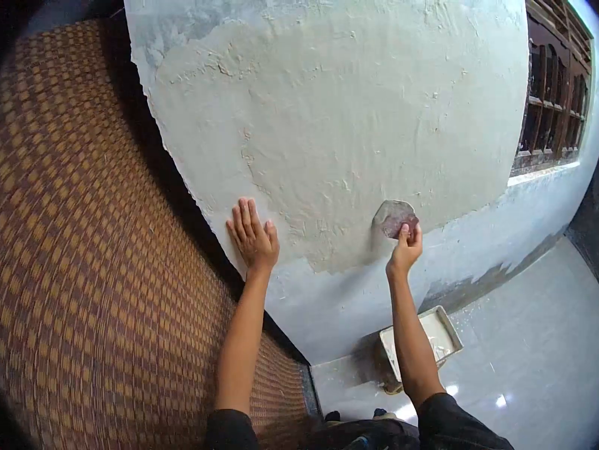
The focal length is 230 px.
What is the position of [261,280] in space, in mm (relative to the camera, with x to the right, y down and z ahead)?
(-84, 120, 487)

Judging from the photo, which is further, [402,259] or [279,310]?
[279,310]

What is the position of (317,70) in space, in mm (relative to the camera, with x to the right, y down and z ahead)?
(24, -249, 309)

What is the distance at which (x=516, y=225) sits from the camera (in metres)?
0.777

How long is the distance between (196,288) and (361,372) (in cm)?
125.2

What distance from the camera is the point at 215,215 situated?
1.534 ft

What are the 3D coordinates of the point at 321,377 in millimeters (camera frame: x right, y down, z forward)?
(129, 1017, 1287)

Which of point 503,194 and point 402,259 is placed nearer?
point 402,259

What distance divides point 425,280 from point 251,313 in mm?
759

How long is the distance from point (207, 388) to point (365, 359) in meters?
1.261

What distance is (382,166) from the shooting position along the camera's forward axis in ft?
1.489

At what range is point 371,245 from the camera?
624mm

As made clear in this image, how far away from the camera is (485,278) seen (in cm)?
109.4

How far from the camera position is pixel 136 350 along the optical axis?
241 millimetres

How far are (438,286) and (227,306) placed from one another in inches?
36.90

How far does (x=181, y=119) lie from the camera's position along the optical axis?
32.4 centimetres

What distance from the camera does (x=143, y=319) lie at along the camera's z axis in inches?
11.34

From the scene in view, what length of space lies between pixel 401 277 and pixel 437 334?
0.756 meters

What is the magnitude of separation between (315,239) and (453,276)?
818 millimetres

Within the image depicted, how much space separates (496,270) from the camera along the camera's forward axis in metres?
1.061
